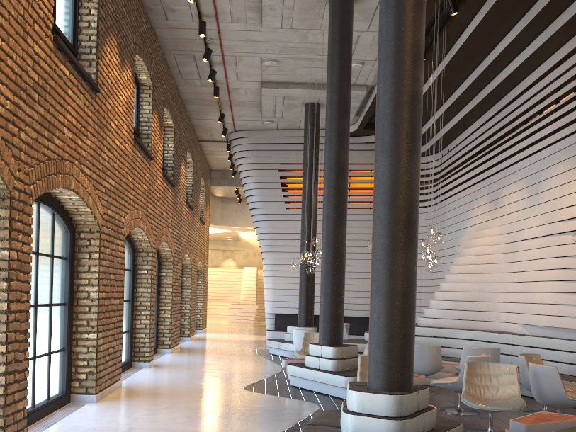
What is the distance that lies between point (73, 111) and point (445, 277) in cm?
868

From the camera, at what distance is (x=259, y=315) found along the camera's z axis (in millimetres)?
36402

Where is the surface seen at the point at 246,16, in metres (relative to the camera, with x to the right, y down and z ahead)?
(-0.72, -3.34, 11.10)

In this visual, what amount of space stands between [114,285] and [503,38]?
7425 mm

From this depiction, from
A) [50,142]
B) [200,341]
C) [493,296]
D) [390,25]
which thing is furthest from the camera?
[200,341]

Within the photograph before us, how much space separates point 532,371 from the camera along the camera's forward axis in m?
7.09

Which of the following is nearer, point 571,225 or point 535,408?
point 535,408

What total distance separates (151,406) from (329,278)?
3.30 metres

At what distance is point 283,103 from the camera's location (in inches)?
605

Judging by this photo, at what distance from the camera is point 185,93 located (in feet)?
50.0

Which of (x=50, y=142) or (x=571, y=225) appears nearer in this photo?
(x=50, y=142)

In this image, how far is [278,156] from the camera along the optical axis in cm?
1831

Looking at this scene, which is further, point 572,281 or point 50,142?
point 572,281

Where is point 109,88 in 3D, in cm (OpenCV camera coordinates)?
(-235, -165, 841)

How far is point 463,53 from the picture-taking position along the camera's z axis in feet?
37.7

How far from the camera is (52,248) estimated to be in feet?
23.6

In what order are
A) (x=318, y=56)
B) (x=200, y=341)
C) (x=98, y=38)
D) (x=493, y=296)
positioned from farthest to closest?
(x=200, y=341)
(x=318, y=56)
(x=493, y=296)
(x=98, y=38)

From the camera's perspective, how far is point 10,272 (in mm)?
5067

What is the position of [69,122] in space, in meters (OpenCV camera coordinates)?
(-2.32, -0.99, 6.73)

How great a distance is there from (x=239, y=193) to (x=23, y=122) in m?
24.2

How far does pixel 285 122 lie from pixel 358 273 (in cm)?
461

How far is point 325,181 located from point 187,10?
3.86 meters

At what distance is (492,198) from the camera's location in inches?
495
